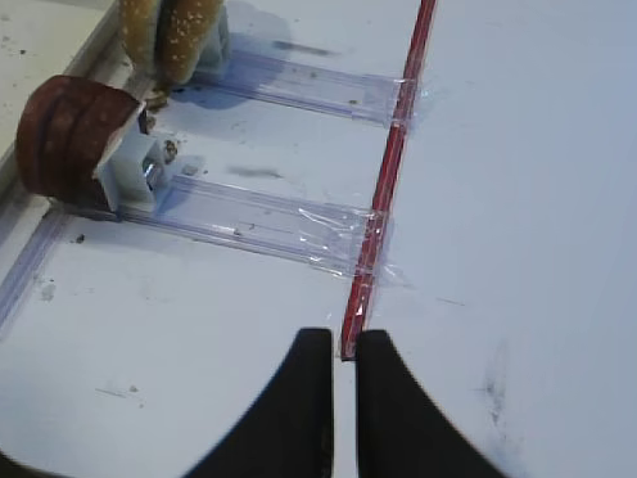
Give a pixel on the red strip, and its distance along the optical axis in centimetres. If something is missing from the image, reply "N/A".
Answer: 398,134, 36 centimeters
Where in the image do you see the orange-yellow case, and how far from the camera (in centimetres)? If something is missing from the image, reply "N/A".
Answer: N/A
